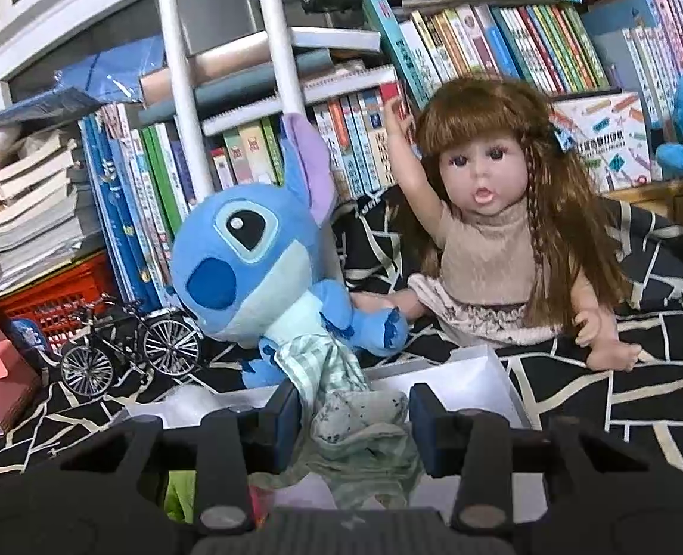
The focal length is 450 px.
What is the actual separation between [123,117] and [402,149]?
302mm

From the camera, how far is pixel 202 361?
457mm

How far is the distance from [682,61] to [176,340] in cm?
63.9

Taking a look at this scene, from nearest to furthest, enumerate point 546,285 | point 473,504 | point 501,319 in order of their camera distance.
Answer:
1. point 473,504
2. point 546,285
3. point 501,319

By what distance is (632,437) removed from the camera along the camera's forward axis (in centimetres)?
21.6

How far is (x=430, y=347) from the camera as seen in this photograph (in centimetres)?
37.2

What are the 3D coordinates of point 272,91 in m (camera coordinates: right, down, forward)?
(-0.072, -0.192, 0.427)

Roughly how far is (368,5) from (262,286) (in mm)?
305

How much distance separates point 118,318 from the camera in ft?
1.474

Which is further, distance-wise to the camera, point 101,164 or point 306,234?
point 101,164

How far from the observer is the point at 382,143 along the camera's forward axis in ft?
1.425

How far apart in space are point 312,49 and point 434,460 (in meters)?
0.406

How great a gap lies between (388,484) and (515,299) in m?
0.239

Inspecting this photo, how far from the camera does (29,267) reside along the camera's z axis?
1.428 ft

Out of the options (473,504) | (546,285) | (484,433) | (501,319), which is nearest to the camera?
(473,504)

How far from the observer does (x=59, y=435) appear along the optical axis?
373 millimetres

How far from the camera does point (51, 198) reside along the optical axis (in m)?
0.419

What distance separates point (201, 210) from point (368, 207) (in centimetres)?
16.1

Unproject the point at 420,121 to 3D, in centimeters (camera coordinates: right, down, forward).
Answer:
(6.0, -11.9, 32.2)

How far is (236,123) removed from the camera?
429 mm

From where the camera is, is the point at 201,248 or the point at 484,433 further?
the point at 201,248

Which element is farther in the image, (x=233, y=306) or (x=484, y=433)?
(x=233, y=306)

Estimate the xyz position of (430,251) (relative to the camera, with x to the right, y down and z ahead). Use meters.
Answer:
(0.082, -0.024, 0.402)
